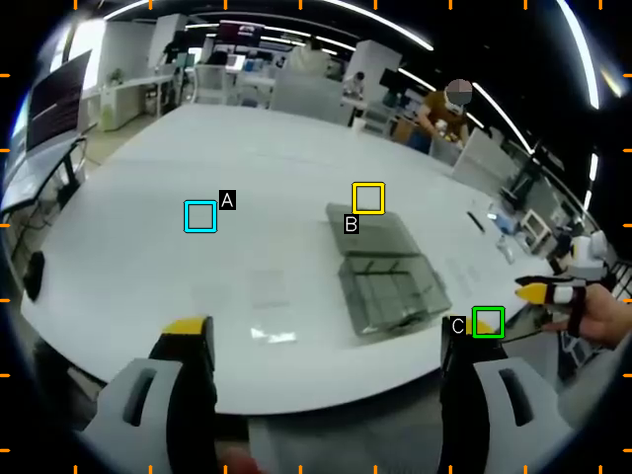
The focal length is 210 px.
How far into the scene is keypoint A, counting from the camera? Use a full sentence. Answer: From where the picture was taken, keypoint A is about 32.0 cm away.
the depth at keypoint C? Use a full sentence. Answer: Keypoint C sits 32.9 cm from the camera.
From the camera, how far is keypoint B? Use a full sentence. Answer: Keypoint B sits 53.5 cm from the camera.
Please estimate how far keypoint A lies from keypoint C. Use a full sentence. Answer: A straight line from keypoint A to keypoint C would be 62.5 cm long.
